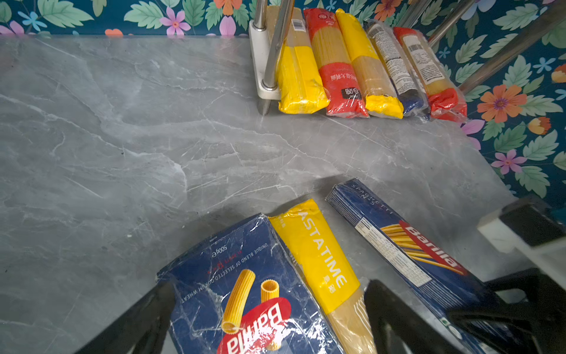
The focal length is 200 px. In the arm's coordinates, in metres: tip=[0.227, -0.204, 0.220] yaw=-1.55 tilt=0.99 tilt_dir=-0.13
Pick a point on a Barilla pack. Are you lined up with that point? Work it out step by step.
Barilla pack: pixel (443, 284)
Going straight down, the gripper lands at: (244, 292)
Offset right in the image ≈ 0.223 m
Offset up in the image ≈ 0.005 m
Image right, in the arm's axes = (cos(yaw), sin(yaw)) = (cos(-1.55), sin(-1.55)) = (0.021, -1.000)
Image up, in the arm's axes = (-sin(yaw), cos(yaw)) = (1.000, 0.021)
Move = offset right · image right + offset up · image up = 0.223 · (0.021, -1.000) + 0.005 · (1.000, 0.021) = (0.010, -0.223) m
Target = tip + move = (0.227, -0.204) + (0.010, -0.223) = (0.237, -0.427) m
Length of the move = √(0.010² + (-0.223)²) = 0.223 m
Lined up (within 0.02 m)? 0.223 ≥ 0.02, so no
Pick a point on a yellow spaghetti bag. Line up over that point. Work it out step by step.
Yellow spaghetti bag: pixel (301, 226)
Going straight down, the gripper lands at: (244, 292)
Offset right in the image ≈ 0.084 m
Offset up in the image ≈ 0.082 m
Image right, in the arm's axes = (cos(yaw), sin(yaw)) = (cos(-1.55), sin(-1.55)) = (0.021, -1.000)
Image up, in the arm's axes = (-sin(yaw), cos(yaw)) = (1.000, 0.021)
Move = offset right · image right + offset up · image up = 0.084 · (0.021, -1.000) + 0.082 · (1.000, 0.021) = (0.084, -0.082) m
Target = tip + move = (0.227, -0.204) + (0.084, -0.082) = (0.311, -0.286) m
Length of the move = √(0.084² + (-0.082)²) = 0.117 m
Lined up already (within 0.02 m)? 0.117 ≥ 0.02, so no
